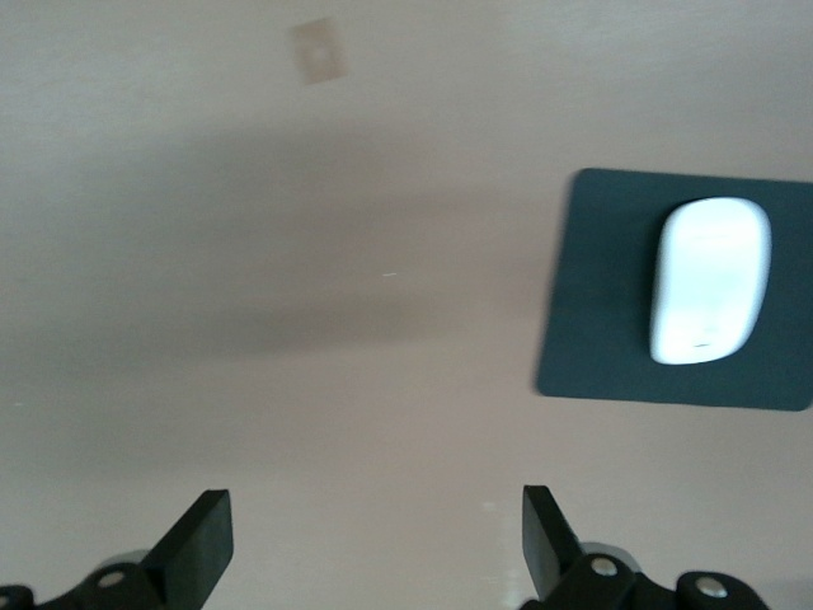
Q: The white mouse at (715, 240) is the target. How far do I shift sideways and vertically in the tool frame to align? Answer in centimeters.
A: right 18.9 and up 9.2
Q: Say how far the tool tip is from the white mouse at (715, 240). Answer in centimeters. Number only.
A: 24.8
